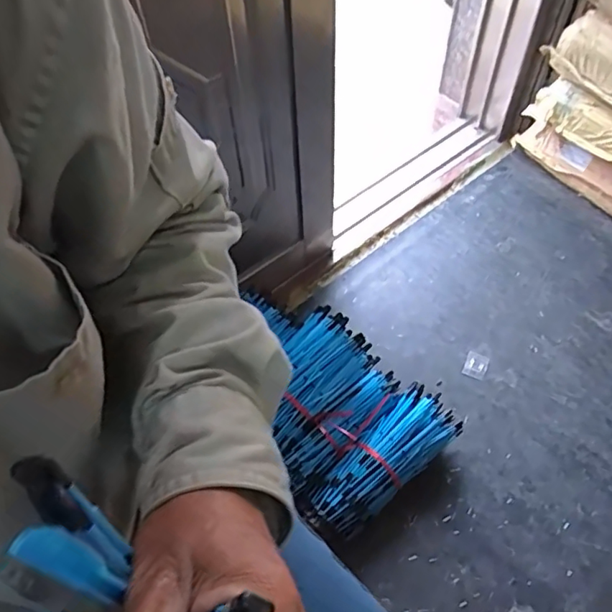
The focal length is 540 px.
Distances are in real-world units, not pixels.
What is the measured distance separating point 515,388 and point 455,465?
206mm

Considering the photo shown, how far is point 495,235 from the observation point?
131.2 centimetres

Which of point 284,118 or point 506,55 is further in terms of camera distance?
point 506,55

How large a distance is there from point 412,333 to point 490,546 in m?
0.46

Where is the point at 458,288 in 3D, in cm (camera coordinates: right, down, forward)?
(34.2, -3.7, 119.5)

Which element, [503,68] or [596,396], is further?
[503,68]

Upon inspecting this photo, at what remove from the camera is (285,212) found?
108.1cm

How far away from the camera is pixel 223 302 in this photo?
0.29 metres

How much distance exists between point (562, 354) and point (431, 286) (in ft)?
1.04

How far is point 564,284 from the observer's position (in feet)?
3.90

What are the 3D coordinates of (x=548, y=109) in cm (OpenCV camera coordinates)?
(56.3, -44.9, 126.5)

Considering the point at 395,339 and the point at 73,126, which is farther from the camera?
the point at 395,339

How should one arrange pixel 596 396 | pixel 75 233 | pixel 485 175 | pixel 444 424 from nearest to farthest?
1. pixel 75 233
2. pixel 444 424
3. pixel 596 396
4. pixel 485 175

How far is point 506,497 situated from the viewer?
931 mm

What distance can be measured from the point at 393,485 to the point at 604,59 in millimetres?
988

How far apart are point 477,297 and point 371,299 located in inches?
9.24

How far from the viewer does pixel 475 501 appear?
92.9cm

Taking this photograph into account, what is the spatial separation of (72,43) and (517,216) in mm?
1276

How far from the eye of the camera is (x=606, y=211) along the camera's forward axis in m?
1.31

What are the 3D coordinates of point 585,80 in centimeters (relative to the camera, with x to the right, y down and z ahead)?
(61.4, -48.8, 119.5)

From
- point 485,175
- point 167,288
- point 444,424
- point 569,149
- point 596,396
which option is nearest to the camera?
point 167,288

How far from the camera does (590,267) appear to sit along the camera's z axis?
121.2 cm

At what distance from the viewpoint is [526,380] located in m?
1.04
